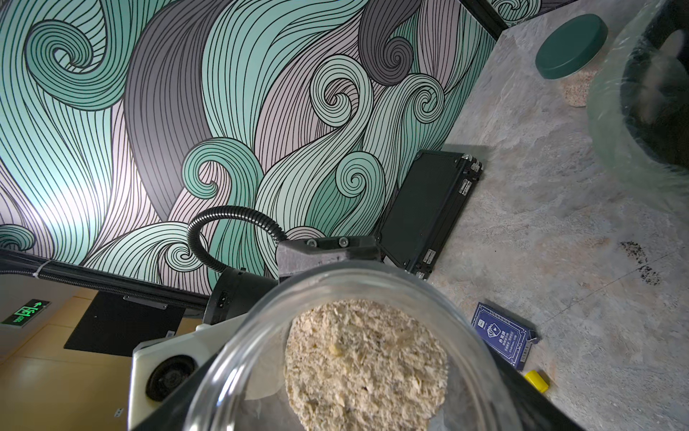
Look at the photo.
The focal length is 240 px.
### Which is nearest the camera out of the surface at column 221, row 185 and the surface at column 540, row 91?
surface at column 540, row 91

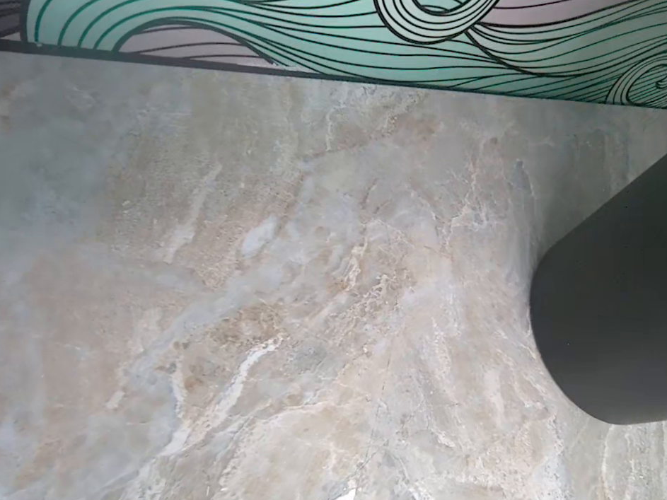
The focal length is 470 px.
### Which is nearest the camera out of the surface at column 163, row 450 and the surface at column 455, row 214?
surface at column 163, row 450

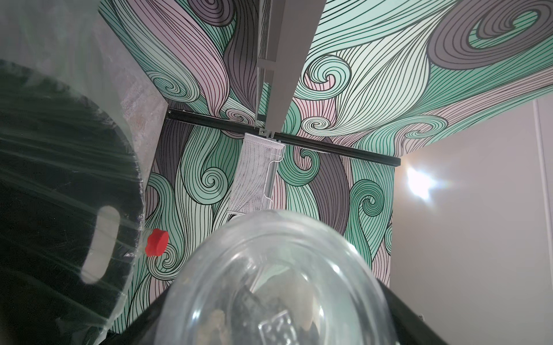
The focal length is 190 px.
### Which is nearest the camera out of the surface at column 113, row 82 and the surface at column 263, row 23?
surface at column 263, row 23

